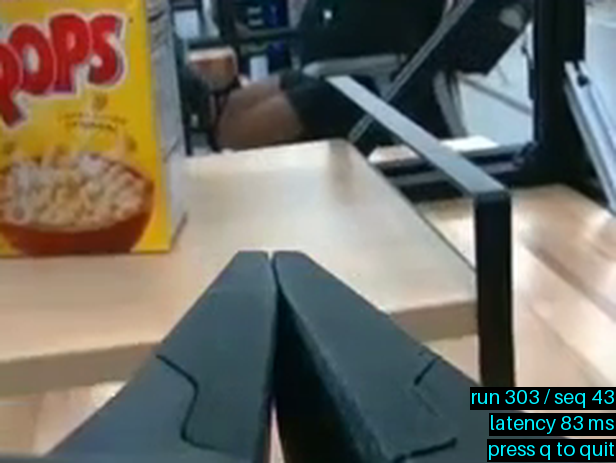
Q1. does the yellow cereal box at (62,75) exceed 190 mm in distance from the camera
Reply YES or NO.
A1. YES

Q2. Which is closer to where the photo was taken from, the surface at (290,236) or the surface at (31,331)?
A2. The surface at (31,331)

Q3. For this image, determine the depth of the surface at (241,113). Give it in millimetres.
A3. 1804 mm

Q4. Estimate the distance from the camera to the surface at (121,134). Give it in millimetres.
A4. 290 mm

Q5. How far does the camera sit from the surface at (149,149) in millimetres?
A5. 292 mm

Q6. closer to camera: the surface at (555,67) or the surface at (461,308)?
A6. The surface at (461,308)

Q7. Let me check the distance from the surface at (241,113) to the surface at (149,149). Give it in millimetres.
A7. 1533 mm

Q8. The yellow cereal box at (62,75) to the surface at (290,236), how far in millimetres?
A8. 104 mm

